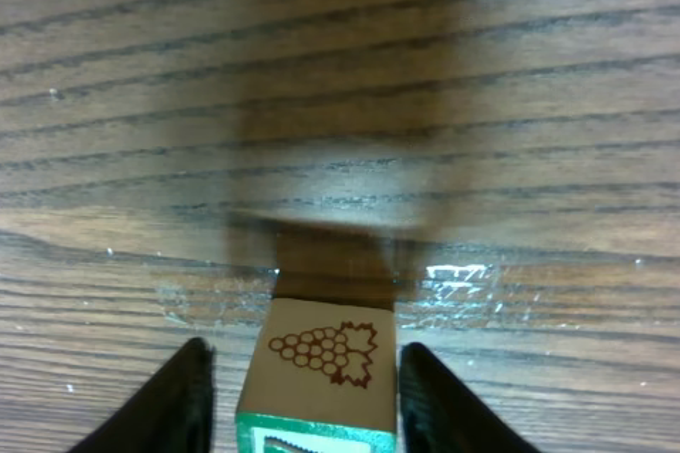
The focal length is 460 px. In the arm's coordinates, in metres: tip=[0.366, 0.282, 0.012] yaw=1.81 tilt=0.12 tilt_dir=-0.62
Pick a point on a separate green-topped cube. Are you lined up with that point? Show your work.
Separate green-topped cube: pixel (317, 396)
Going straight down, the gripper lands at: (317, 364)
Gap right in the picture: about 0.002 m
Gap up in the picture: about 0.003 m
Picture right, in the arm's axes = (cos(yaw), sin(yaw)) = (cos(1.81), sin(1.81)) = (-0.237, 0.972)
Picture up, in the arm's axes = (-sin(yaw), cos(yaw)) = (-0.972, -0.237)
Move = gap right * picture right + gap up * picture up = 0.002 * (-0.237, 0.972) + 0.003 * (-0.972, -0.237) = (-0.003, 0.001) m
Target = tip + move = (0.366, 0.282) + (-0.003, 0.001) = (0.363, 0.283) m
Distance to move = sqrt((-0.003)^2 + 0.001^2) = 0.003 m
Lined up (within 0.02 m)? 0.003 < 0.02, so yes
